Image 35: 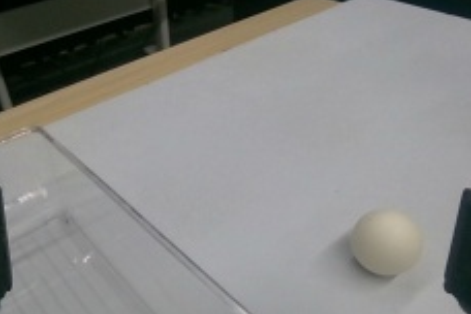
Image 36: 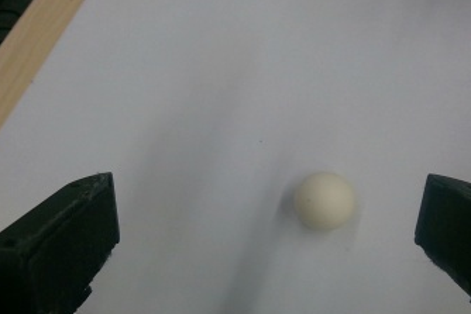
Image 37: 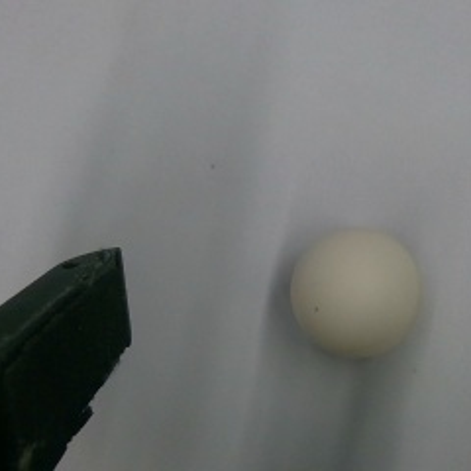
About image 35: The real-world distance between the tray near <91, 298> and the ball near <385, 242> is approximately 0.18 metres.
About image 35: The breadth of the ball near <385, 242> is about 0.04 metres.
